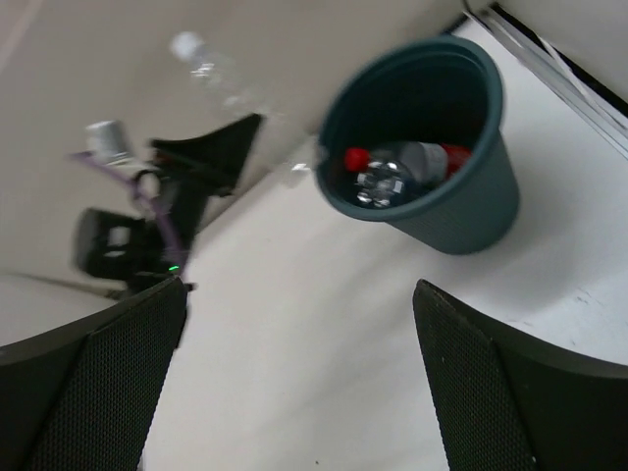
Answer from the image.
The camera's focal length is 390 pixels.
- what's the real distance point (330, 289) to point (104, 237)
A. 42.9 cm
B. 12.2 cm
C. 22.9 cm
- A.
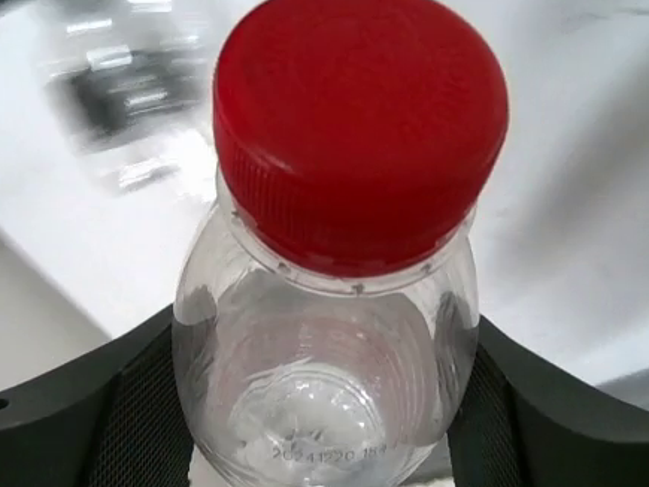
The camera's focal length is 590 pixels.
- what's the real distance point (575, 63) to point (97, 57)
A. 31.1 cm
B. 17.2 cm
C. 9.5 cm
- A.
